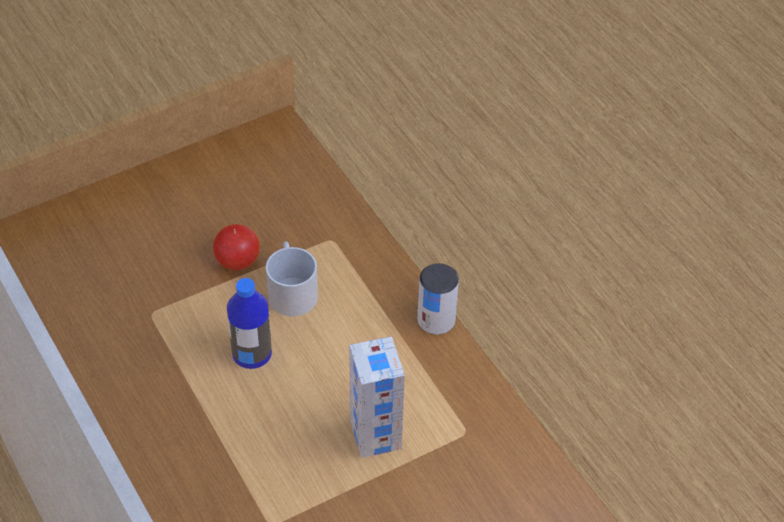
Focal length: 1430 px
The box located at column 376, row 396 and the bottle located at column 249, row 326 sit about 0.27 m from each other.
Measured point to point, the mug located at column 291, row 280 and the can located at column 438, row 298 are 0.30 m apart.
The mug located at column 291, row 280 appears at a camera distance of 2.54 m.
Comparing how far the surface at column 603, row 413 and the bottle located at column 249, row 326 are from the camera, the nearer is the bottle located at column 249, row 326.
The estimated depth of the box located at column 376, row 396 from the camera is 2.18 m.
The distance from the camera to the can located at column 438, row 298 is 2.39 m.
